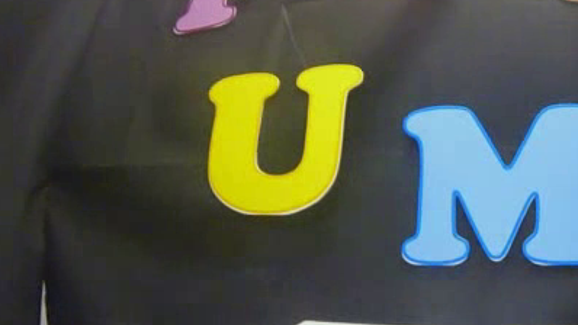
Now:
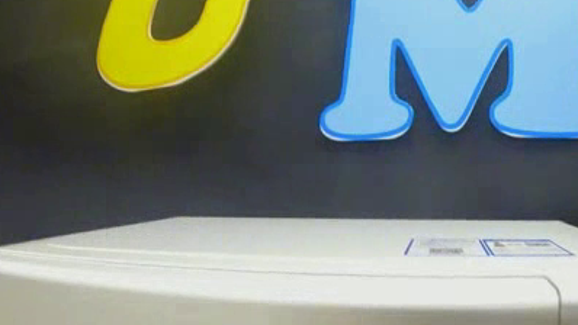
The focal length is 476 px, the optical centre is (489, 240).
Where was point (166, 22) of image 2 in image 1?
[270, 157]
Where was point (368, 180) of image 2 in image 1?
[437, 293]
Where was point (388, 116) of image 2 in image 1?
[452, 249]
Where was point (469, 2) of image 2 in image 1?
[507, 160]
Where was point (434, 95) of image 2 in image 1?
[484, 234]
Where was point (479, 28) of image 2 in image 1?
[515, 182]
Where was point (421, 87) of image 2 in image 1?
[474, 228]
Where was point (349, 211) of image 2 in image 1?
[426, 314]
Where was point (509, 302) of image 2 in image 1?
out of view
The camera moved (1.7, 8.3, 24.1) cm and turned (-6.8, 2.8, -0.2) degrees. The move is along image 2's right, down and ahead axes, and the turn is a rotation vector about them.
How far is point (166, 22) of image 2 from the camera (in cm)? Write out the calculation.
In image 1: (270, 157)
Lens distortion: too large to triangulate
Depth: about 47.5 cm
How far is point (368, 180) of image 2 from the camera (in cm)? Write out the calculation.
In image 1: (437, 293)
Lens distortion: too large to triangulate
Depth: about 50.2 cm
